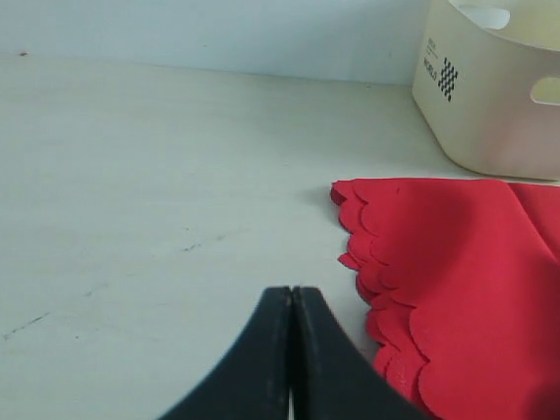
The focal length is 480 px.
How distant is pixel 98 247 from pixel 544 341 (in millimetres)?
322

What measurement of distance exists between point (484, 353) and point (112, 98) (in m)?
0.464

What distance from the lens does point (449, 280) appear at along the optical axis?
36.0cm

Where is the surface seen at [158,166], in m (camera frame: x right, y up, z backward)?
(-0.116, 0.042, -0.463)

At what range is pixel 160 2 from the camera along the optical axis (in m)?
0.593

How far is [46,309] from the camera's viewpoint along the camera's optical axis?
1.055 feet

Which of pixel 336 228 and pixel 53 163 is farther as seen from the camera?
pixel 53 163

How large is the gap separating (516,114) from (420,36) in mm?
236

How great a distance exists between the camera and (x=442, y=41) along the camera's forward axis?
20.68 inches

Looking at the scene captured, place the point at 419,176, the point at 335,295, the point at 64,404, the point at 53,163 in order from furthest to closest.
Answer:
the point at 419,176 → the point at 53,163 → the point at 335,295 → the point at 64,404

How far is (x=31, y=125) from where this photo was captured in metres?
0.498

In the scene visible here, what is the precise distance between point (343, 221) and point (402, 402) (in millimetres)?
346

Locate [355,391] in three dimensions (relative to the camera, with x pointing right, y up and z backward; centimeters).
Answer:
(1.1, -2.7, -7.4)

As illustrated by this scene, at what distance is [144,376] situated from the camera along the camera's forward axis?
290 mm

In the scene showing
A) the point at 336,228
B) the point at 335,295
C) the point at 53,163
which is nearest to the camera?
the point at 335,295

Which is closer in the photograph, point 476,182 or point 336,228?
point 336,228

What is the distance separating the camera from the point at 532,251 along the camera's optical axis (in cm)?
39.2

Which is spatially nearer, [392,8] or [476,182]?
[476,182]

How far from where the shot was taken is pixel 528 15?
1.960 feet

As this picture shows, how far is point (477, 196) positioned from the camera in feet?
1.425

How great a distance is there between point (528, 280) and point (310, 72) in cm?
40.5

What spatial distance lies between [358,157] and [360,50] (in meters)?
0.206

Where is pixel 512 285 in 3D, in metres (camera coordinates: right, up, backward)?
(0.173, -0.056, -0.362)
